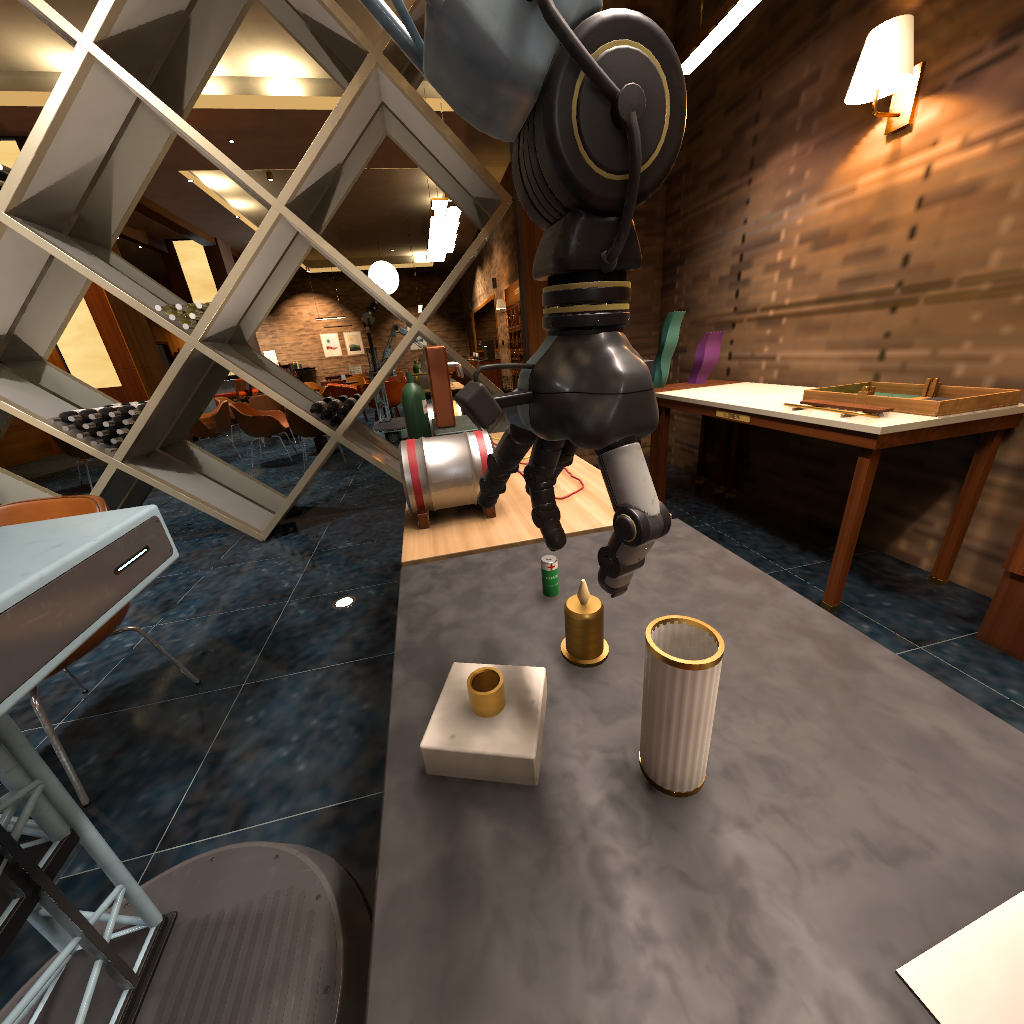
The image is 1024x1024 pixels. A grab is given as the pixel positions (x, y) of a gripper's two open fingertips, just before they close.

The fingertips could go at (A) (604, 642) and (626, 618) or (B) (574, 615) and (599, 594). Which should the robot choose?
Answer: B

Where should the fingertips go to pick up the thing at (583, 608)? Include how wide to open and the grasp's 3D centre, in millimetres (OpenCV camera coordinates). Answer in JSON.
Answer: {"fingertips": [[561, 596], [607, 601]], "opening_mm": 56, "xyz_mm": [90, 109, 501]}

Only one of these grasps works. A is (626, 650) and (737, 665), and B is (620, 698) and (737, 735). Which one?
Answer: A

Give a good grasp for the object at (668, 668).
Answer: [[631, 656], [734, 680]]

